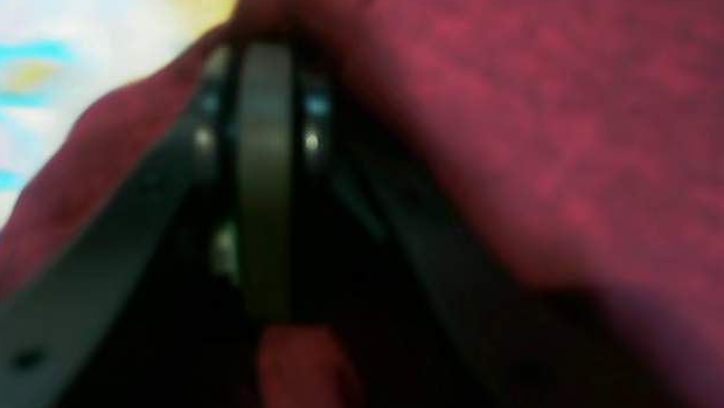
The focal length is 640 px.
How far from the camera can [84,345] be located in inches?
2.24

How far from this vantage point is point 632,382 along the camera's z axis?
0.060m

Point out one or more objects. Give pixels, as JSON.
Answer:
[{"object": "t-shirt", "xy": [675, 63]}]

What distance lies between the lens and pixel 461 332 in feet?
0.211

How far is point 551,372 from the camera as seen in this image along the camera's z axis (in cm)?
6.0

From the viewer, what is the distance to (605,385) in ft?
0.195

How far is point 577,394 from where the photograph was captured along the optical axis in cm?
5.8
